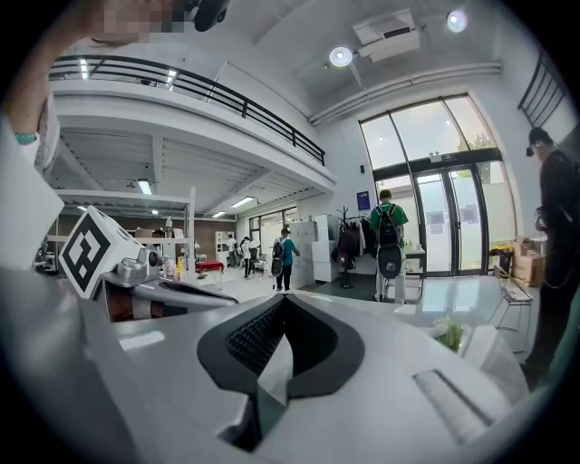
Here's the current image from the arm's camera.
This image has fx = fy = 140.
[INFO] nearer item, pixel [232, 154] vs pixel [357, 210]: pixel [232, 154]
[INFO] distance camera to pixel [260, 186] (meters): 3.67
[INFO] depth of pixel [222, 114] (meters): 1.35
